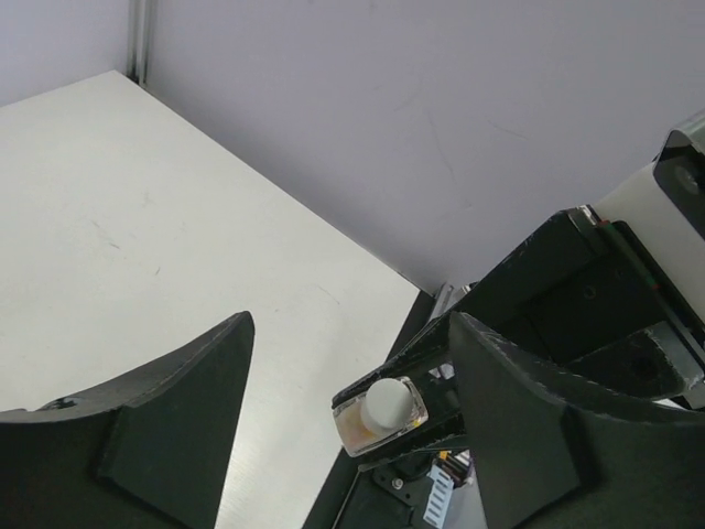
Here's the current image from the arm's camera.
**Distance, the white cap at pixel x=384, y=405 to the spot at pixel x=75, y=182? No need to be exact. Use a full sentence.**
The 3D distance between the white cap at pixel x=384, y=405 and the spot at pixel x=75, y=182 comes to 0.65 m.

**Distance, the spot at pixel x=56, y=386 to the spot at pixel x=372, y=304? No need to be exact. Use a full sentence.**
The 3D distance between the spot at pixel x=56, y=386 and the spot at pixel x=372, y=304 comes to 0.45 m.

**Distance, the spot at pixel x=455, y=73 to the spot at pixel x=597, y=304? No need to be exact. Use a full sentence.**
The 3D distance between the spot at pixel x=455, y=73 and the spot at pixel x=597, y=304 comes to 0.53 m.

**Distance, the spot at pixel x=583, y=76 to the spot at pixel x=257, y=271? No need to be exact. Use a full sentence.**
The 3D distance between the spot at pixel x=583, y=76 and the spot at pixel x=257, y=271 comes to 0.52 m.

